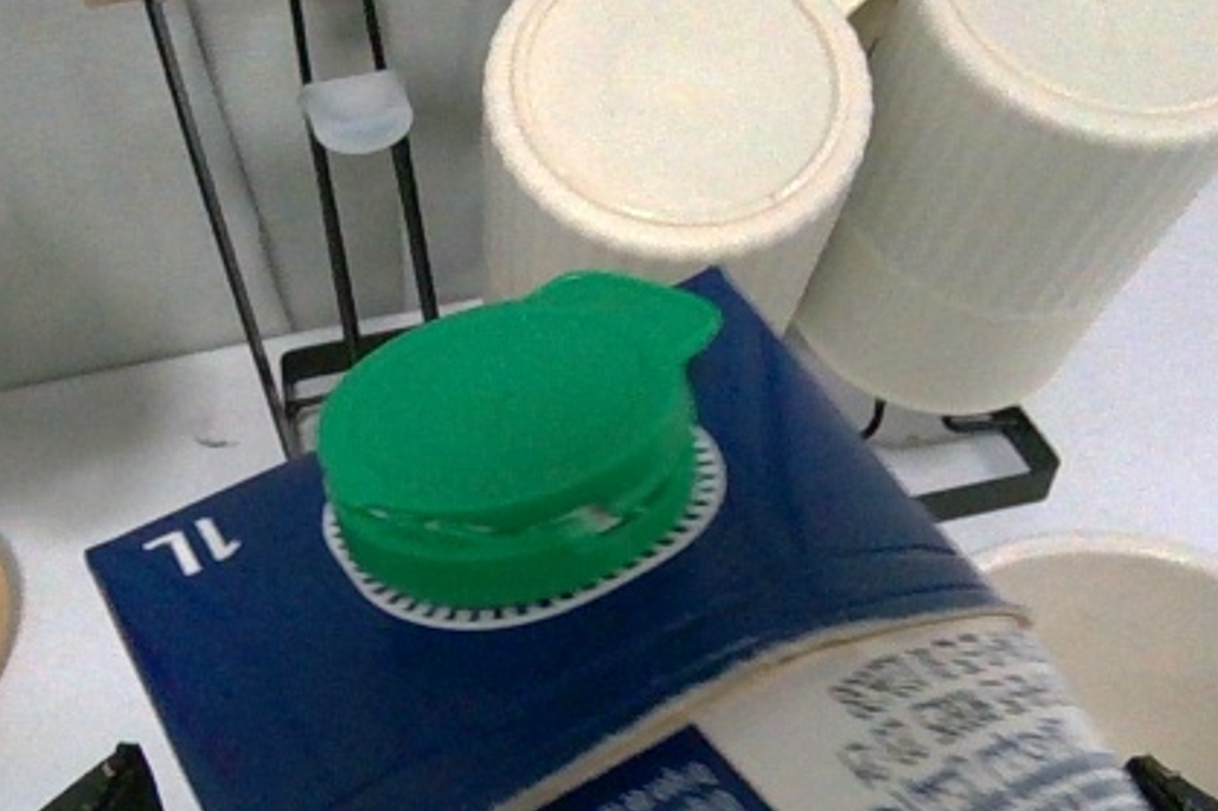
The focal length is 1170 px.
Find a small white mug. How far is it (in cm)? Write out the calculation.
Position in the image: (672, 74)
Edge pixels: (483, 93), (864, 135)
Apparent size = sqrt((864 - 483)^2 + (135 - 93)^2) = 383 px
True size: about 7.2 cm
Distance = focal length * true size / apparent size = 1170 * 7.2 / 383 = 22.0 cm
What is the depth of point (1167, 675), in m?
0.24
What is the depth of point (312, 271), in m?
0.40
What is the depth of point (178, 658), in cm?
8.5
